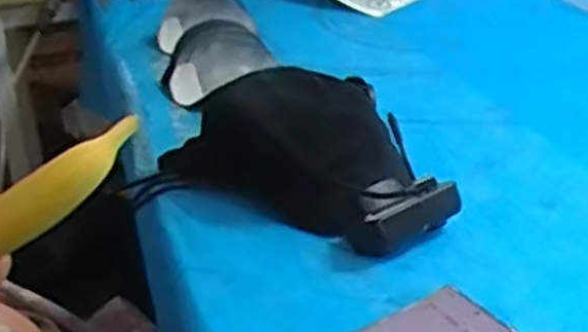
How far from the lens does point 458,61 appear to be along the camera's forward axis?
3.694 ft

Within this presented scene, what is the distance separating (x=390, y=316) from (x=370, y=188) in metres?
0.154

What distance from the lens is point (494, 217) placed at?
72.7cm

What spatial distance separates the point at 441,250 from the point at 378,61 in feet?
1.700

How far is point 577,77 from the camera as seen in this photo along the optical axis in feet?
3.363

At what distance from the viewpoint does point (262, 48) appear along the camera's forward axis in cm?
107.7

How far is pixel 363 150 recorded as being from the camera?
0.727m

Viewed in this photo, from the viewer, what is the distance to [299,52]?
1.124 meters

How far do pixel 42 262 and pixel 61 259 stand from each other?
0.089 feet

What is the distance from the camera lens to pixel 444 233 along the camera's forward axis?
70.1 centimetres

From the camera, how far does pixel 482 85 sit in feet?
3.402

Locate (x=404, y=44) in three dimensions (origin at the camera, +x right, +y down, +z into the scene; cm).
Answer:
(16.6, -18.1, 120.3)

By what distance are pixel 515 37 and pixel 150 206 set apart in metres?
0.621

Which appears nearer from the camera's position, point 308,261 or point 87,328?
point 308,261

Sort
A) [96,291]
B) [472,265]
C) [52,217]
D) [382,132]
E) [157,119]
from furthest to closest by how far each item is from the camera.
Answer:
[96,291] > [157,119] > [382,132] > [472,265] > [52,217]

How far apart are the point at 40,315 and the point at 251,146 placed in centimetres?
31.8

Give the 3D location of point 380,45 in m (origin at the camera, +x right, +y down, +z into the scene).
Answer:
(0.128, -0.179, 1.200)

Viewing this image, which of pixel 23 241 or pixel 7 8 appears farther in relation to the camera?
pixel 7 8

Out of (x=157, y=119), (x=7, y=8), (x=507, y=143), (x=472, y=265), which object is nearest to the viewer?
(x=472, y=265)

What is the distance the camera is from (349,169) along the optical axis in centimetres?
72.6

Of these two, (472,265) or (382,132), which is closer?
(472,265)

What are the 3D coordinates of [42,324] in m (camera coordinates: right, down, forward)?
(-0.275, 0.173, 0.896)

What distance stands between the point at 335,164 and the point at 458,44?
0.533 m
